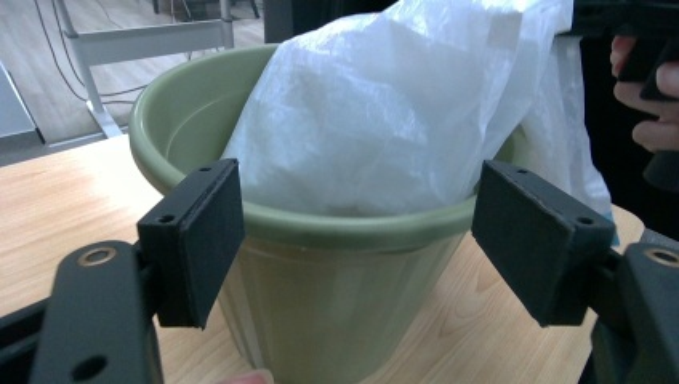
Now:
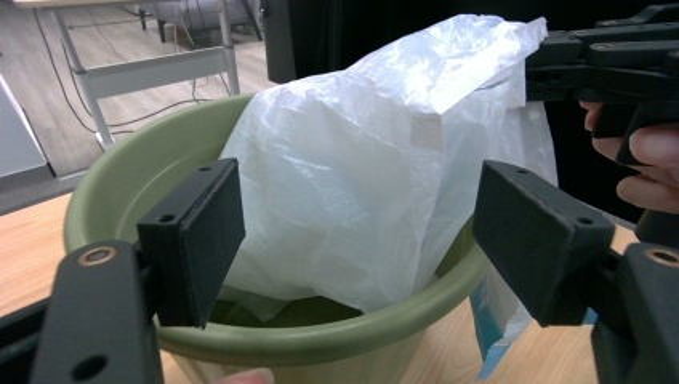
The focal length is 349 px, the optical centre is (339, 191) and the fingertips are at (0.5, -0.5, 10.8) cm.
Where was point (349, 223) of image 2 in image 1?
[407, 133]
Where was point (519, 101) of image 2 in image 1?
[566, 25]
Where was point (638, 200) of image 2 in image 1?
[651, 141]
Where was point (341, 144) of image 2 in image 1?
[406, 59]
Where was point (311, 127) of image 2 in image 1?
[376, 45]
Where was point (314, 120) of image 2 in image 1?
[380, 38]
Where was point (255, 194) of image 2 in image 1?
[302, 119]
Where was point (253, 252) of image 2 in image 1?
[301, 172]
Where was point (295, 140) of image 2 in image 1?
[357, 59]
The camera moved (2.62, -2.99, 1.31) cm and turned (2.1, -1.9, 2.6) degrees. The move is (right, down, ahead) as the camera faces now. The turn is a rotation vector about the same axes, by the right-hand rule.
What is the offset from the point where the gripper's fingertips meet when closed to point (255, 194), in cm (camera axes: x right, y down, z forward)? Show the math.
In image 1: (302, 119)
Lens distortion: small
Without the rotation = (302, 119) rotated by (-2.1, 1.9, -2.6) degrees = (311, 134)
Disparity in y = 134 − 194 = -60 px
Pixels from centre = 134 − 191 = -57 px
Depth = (focal length × move down − pixels from centre × move ahead) ÷ disparity = (349 × (-2.99) − (-57) × 1.31) ÷ (-60) = (-1043.51 − (-74.67)) ÷ (-60) = -968.84 ÷ (-60) = 16.1 cm
Right of the camera = (x − centre x) × depth ÷ focal length = (255 − 339) × 16.1 ÷ 349 = -3.9 cm
Down from the camera = (y − centre y) × depth ÷ focal length = (194 − 191) × 16.1 ÷ 349 = 0.1 cm
From the fingertips = (right, down, depth) − fingertips = (-3.9, 0.1, 16.1) − (0.5, -0.5, 10.8) = (-4.4, 0.6, 5.3) cm
Between the fingers? no
